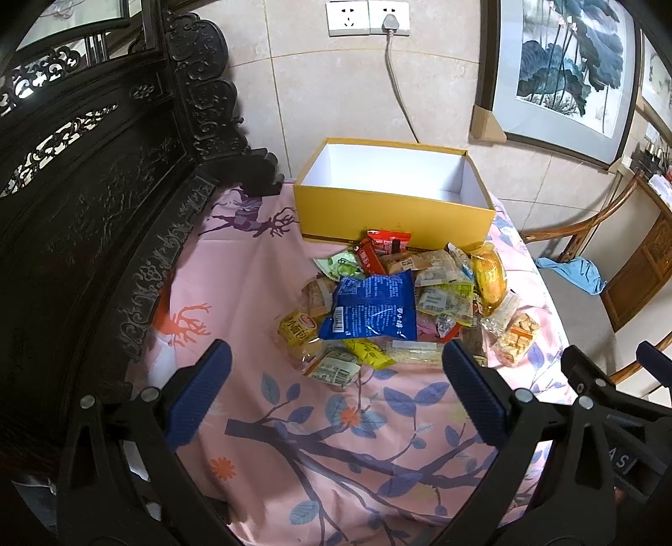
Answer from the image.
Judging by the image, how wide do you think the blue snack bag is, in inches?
3.9
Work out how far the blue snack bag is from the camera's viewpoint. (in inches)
11.5
